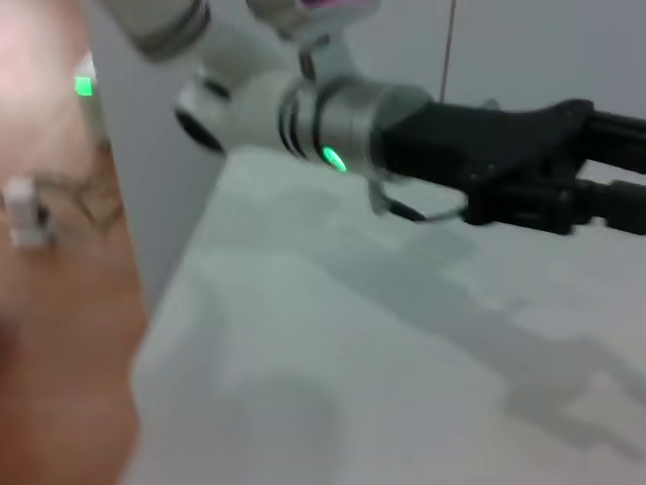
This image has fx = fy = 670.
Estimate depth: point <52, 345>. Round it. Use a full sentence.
In this image, the depth of point <52, 345> is roughly 137 centimetres.
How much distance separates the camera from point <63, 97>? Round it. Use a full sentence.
From where the picture was taken, point <63, 97> is about 218 centimetres away.
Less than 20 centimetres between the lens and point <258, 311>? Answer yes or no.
no
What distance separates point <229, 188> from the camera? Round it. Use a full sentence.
The distance from the camera to point <229, 188> is 63 centimetres.
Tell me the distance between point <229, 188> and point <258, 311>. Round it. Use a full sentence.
The estimated distance from point <258, 311> to point <229, 188> is 17 centimetres.
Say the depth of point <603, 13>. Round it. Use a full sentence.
From the lens, point <603, 13> is about 66 centimetres away.
